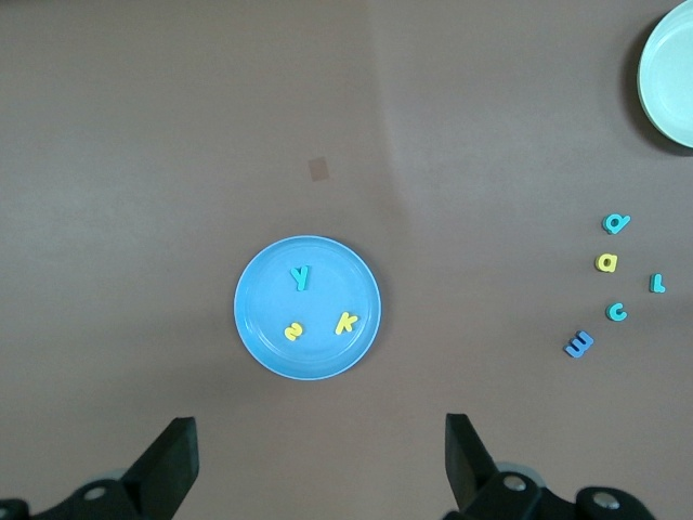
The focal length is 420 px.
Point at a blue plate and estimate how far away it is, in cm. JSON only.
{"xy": [330, 282], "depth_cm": 58.3}
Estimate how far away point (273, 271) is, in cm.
57.9
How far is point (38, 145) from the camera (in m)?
0.570
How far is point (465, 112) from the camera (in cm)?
56.7
